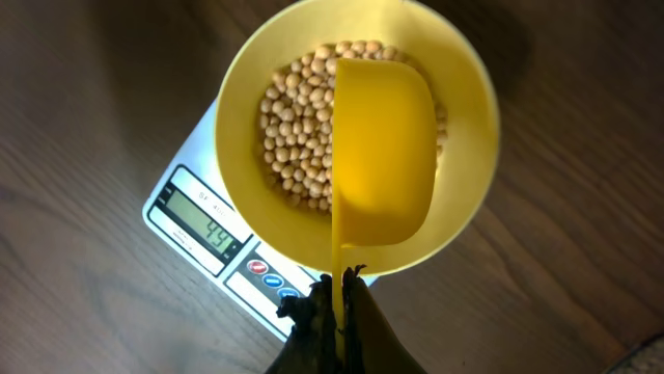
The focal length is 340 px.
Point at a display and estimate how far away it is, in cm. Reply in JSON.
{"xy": [211, 232], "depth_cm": 23.3}
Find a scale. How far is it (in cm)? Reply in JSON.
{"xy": [190, 214], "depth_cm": 23.1}
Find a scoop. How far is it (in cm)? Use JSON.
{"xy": [384, 152], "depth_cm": 9.7}
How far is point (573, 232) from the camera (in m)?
0.22
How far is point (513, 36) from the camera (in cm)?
19.7
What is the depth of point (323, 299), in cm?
8.3
